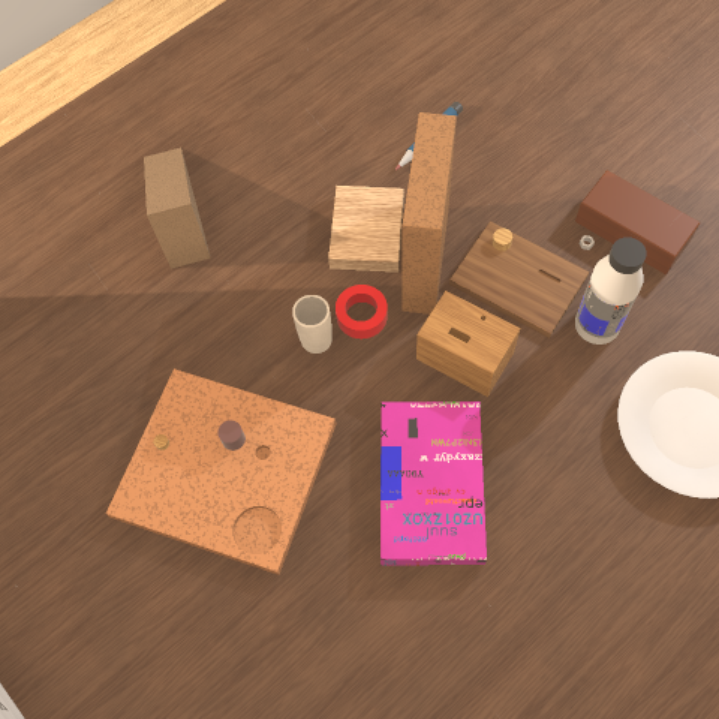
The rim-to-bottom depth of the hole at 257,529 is 0.6 cm.
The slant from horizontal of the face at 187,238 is 90 deg.
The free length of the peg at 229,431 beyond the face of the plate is 2.2 cm.
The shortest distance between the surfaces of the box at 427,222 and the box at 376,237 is 0.9 cm.
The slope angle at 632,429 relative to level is 24 deg.
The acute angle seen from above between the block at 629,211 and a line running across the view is 38 deg.
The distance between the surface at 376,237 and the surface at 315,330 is 14.0 cm.
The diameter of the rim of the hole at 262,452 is 1.4 cm.
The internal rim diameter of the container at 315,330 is 3.0 cm.
